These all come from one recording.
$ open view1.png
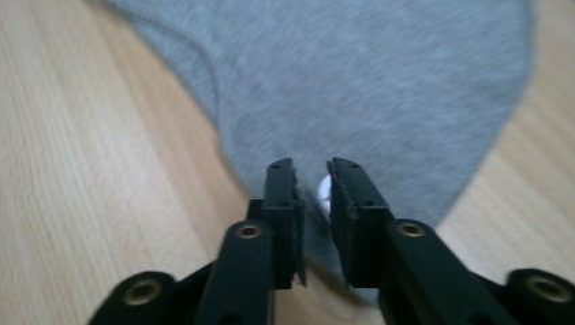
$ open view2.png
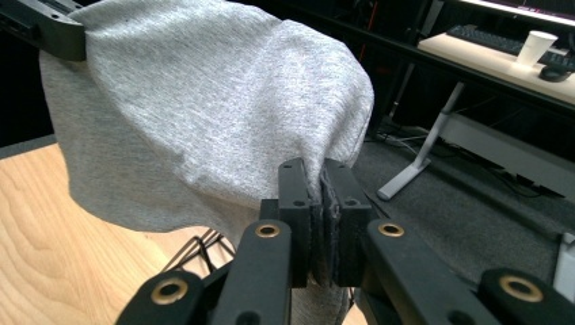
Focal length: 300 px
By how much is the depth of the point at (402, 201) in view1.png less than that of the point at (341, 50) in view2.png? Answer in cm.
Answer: 4.1
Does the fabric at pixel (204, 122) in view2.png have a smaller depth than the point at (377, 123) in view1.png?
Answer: no
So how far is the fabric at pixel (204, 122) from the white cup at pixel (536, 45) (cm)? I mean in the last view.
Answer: 116.9
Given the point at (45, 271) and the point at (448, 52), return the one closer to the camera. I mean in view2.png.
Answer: point at (45, 271)
